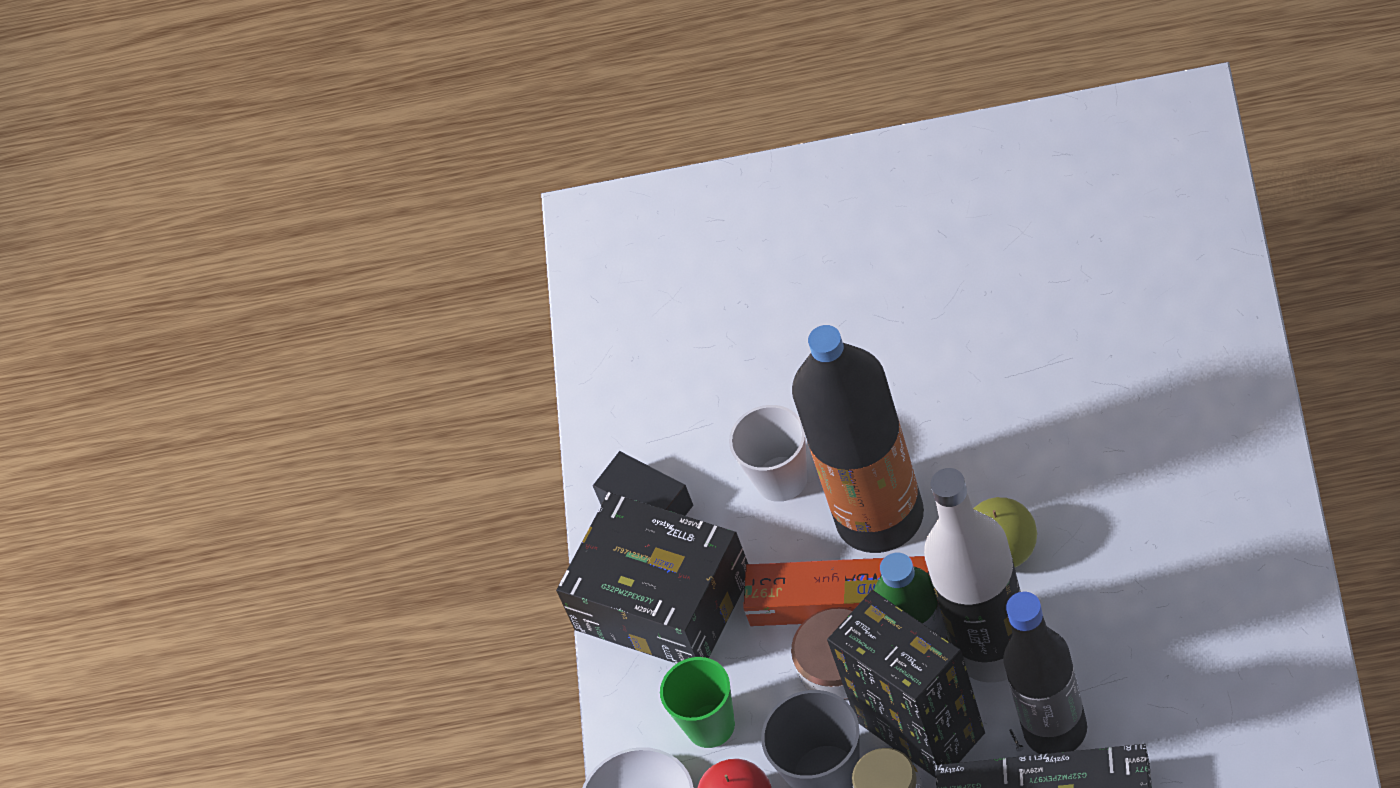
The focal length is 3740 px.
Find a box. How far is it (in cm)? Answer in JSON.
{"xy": [653, 580], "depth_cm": 354.6}
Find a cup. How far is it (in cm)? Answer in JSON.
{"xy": [771, 451], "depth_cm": 367.7}
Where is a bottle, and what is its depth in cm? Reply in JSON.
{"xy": [1042, 680], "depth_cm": 333.3}
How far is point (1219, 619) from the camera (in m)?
3.49
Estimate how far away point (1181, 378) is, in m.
3.65
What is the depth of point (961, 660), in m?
3.36
